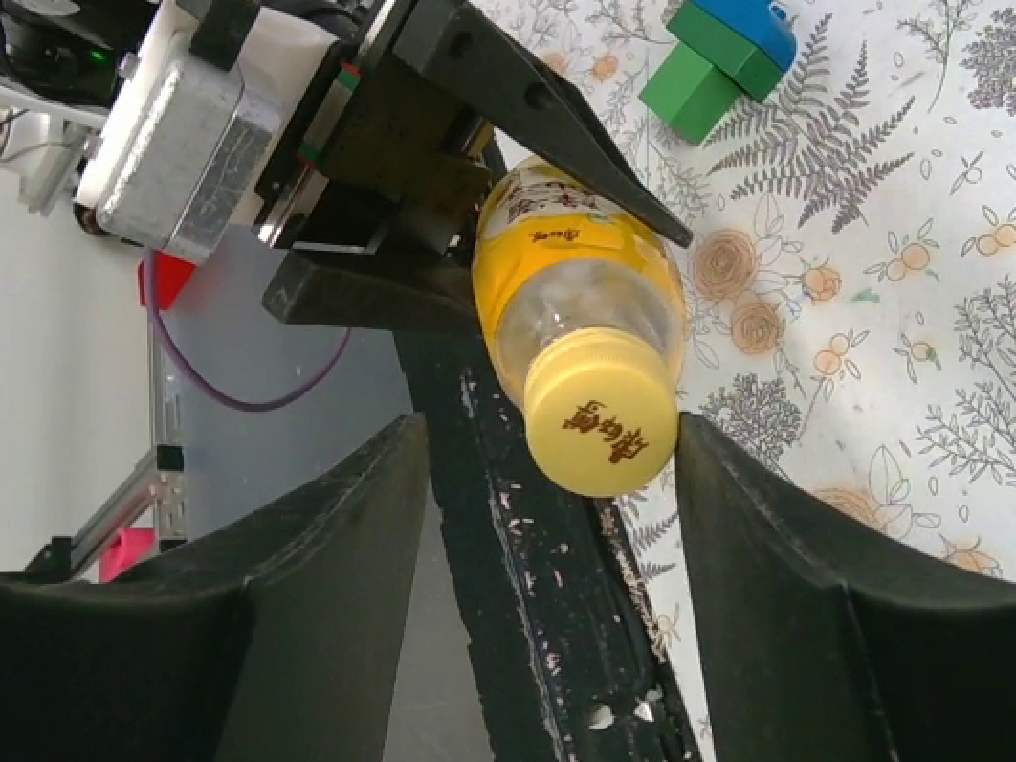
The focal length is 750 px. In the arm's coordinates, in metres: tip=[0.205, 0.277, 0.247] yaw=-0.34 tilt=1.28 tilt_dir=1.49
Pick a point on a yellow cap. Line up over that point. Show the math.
Yellow cap: at (599, 389)
Where the gripper would land: (552, 428)
Error right in the image ≈ 0.014 m
Error up in the image ≈ 0.005 m
Image right, in the arm's axes = (cos(yaw), sin(yaw)) = (cos(-0.34), sin(-0.34)) = (0.943, -0.333)
Image up, in the arm's axes = (-sin(yaw), cos(yaw)) = (0.333, 0.943)
Move = error right × image right + error up × image up = 0.014 × (0.943, -0.333) + 0.005 × (0.333, 0.943) = (0.015, 0.000) m
Goal = tip + move = (0.205, 0.277) + (0.015, 0.000) = (0.220, 0.277) m
Distance to move = √(0.015² + 0.000²) = 0.015 m
Lined up before moving (within 0.02 m)? 0.015 < 0.02, so yes
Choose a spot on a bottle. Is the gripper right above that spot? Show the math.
Bottle: at (578, 286)
Where the gripper would land: (552, 428)
Error right in the image ≈ -0.005 m (measured in the arm's xy plane; from this camera angle, the point appears right of the landing spot)
Error up in the image ≈ 0.036 m
Image right, in the arm's axes = (cos(yaw), sin(yaw)) = (cos(-0.34), sin(-0.34)) = (0.943, -0.333)
Image up, in the arm's axes = (-sin(yaw), cos(yaw)) = (0.333, 0.943)
Move = error right × image right + error up × image up = -0.005 × (0.943, -0.333) + 0.036 × (0.333, 0.943) = (0.007, 0.036) m
Goal = tip + move = (0.205, 0.277) + (0.007, 0.036) = (0.212, 0.313) m
Distance to move = √(0.007² + 0.036²) = 0.037 m
Lined up (within 0.02 m)? 0.037 ≥ 0.02, so no
